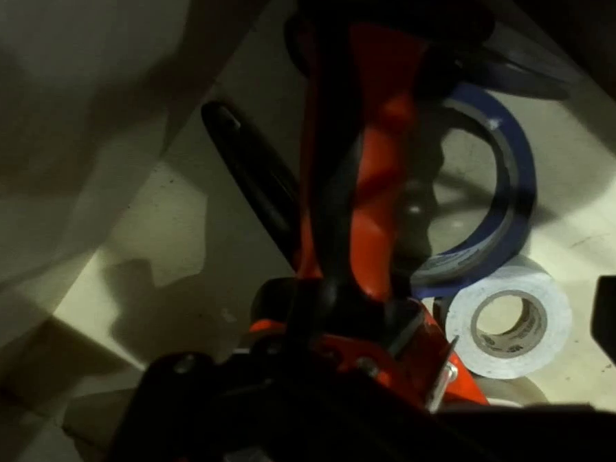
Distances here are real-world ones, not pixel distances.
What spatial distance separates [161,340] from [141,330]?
0.44 inches

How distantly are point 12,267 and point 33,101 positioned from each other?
80 millimetres

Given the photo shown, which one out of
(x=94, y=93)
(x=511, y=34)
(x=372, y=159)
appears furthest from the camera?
(x=511, y=34)

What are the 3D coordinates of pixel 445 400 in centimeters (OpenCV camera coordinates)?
(5.5, 6.8, 19.7)

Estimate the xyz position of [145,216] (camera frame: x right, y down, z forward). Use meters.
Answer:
(-0.076, -0.007, 0.249)

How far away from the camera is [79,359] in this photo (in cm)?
27.8

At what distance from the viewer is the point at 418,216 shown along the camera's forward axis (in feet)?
0.77

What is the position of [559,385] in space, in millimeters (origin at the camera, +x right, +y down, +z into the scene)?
(134, 82, 255)

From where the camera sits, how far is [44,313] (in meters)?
0.25

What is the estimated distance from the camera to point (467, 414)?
93 millimetres

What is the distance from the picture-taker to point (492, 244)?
21.5 cm

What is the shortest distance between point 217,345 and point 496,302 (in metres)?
0.14

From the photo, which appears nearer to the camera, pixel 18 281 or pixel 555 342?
pixel 18 281

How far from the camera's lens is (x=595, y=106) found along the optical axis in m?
0.21

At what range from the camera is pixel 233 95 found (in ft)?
0.74

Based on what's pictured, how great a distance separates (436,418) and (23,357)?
10.12 inches

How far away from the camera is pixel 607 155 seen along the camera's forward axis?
8.54 inches

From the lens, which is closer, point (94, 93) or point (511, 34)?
point (94, 93)

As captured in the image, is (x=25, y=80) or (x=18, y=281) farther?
(x=18, y=281)

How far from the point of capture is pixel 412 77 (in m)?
0.17

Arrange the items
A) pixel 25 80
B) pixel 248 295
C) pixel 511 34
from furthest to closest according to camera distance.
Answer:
1. pixel 248 295
2. pixel 511 34
3. pixel 25 80

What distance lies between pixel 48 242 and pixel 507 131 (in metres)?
0.17

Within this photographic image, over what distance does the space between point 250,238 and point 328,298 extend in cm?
7.7
